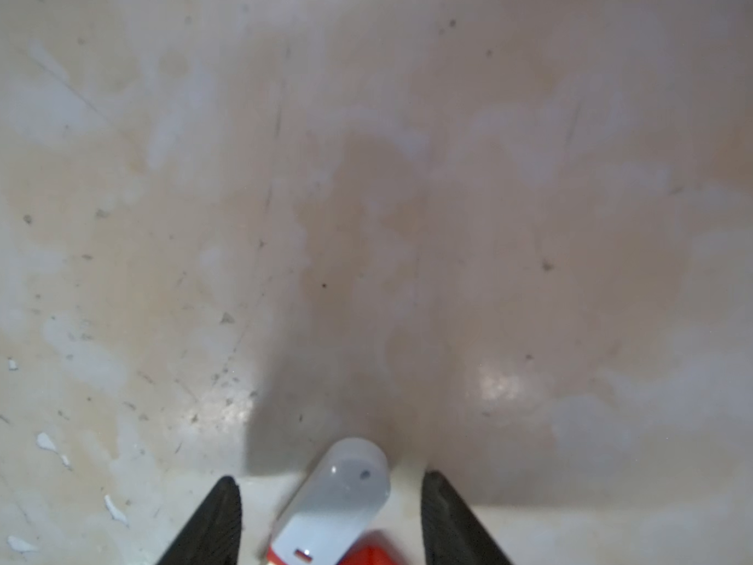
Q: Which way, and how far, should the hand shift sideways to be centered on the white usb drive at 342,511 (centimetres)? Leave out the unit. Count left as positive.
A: -0.3
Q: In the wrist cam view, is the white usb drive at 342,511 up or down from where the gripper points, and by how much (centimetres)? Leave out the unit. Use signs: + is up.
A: -0.8
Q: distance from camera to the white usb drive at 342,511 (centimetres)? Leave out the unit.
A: 10.1
